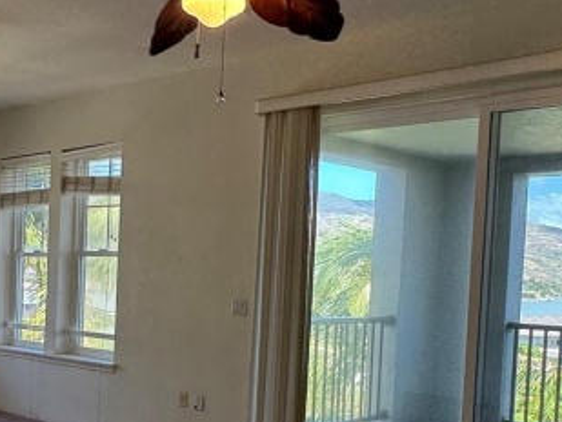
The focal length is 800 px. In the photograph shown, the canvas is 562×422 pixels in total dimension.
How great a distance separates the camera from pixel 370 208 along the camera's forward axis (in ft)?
16.0

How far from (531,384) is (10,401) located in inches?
173

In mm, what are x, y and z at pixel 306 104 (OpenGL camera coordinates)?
(127, 610, -4882)

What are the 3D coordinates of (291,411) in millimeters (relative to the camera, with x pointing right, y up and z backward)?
(59, -1208, -4748)

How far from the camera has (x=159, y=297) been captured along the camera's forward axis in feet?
18.7

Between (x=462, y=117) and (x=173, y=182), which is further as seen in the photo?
(x=173, y=182)

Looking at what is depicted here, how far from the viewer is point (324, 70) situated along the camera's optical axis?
4963 mm

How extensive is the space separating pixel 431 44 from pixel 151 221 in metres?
2.32

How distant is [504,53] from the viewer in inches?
170

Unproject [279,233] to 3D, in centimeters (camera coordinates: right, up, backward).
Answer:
(-3, -15, -492)

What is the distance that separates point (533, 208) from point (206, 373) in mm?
2296

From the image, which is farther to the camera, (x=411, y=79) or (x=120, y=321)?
(x=120, y=321)

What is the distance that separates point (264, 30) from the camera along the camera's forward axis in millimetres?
4709

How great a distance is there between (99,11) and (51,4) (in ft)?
0.85

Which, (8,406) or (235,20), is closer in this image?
(235,20)

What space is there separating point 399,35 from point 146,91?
203cm

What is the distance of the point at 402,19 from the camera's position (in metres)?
4.60

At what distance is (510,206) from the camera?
4.40 metres

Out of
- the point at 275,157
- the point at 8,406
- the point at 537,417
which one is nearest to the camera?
the point at 537,417

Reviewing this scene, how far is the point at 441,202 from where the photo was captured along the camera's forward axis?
182 inches

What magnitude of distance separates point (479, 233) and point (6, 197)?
4.26m

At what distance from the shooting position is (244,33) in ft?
15.7

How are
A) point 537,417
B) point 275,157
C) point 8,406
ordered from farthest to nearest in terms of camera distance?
point 8,406 > point 275,157 > point 537,417
